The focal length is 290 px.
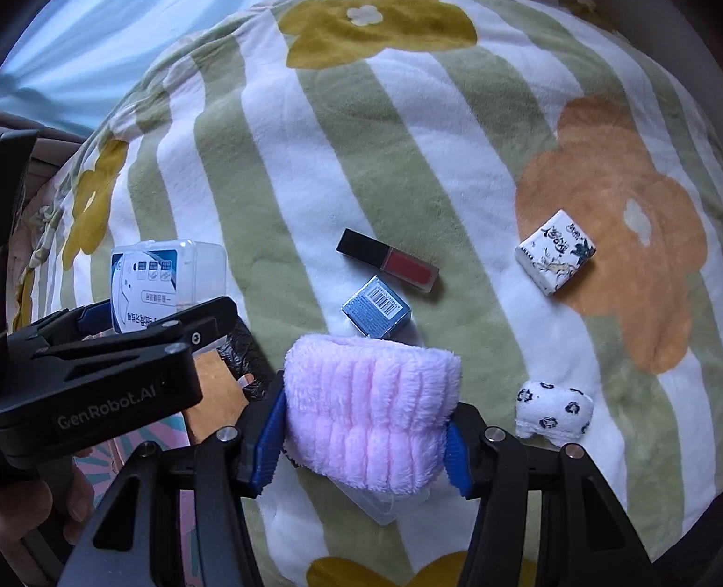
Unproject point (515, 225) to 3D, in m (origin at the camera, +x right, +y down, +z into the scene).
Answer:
(0.126, -0.056, 0.204)

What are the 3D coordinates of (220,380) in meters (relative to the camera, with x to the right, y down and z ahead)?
(-0.131, 0.080, 0.233)

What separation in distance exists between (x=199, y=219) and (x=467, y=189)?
26.2 cm

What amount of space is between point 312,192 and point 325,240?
0.151ft

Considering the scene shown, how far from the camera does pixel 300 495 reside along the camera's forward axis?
20.1 cm

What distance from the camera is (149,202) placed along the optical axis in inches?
10.64

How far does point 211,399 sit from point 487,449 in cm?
24.9

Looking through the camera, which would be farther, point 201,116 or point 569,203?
point 201,116

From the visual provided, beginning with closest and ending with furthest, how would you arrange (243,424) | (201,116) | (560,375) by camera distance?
(243,424)
(560,375)
(201,116)

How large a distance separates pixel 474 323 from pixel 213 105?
0.378 m

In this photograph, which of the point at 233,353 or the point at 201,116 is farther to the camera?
the point at 201,116

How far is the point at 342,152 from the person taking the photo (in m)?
0.230

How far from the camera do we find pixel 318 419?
9.3 centimetres

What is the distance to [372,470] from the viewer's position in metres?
0.083

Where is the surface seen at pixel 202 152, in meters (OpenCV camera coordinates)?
(-0.175, -0.158, 0.251)

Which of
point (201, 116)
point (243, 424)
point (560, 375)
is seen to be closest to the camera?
point (243, 424)

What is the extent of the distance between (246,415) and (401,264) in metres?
0.155

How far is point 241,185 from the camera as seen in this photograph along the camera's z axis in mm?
249

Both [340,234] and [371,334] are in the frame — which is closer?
[371,334]

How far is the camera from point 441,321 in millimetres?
210

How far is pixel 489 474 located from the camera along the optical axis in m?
0.060

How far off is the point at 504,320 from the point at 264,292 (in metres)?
0.201

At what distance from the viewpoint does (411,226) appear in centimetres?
21.9
